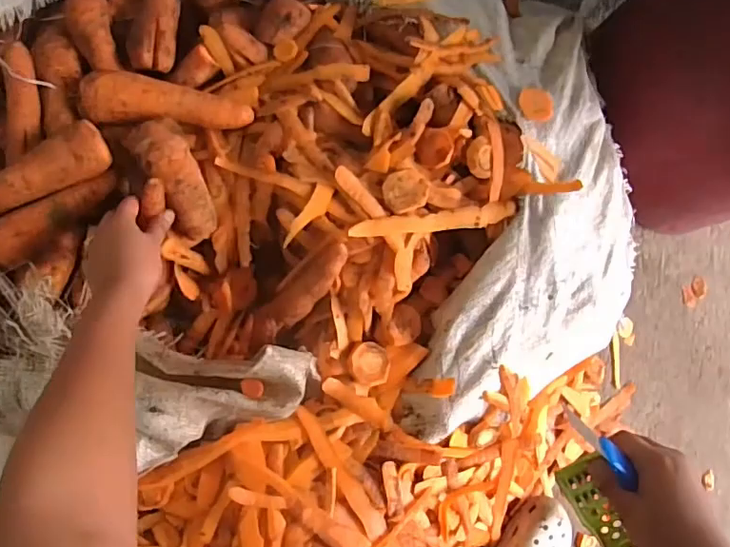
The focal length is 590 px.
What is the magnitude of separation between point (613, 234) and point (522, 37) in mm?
251

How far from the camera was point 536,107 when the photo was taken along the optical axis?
0.571m

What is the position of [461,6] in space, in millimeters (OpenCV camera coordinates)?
(114, -309, 621)

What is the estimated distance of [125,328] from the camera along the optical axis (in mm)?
393

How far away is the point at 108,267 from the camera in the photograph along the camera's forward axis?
43.3 cm

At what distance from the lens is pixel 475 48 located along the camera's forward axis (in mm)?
581

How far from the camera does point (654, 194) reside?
82.1 centimetres

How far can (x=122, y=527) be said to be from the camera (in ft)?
0.874

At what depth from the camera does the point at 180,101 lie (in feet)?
1.703

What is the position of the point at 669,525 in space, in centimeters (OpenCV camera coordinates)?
(19.3, 14.5, 30.3)

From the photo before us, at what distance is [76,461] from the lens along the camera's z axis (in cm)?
26.8

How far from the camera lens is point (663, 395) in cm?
82.9

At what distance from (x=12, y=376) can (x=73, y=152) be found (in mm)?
211

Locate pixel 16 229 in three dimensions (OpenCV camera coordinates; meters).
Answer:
(-0.322, -0.053, 0.481)

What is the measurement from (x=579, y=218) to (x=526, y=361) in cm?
16.2
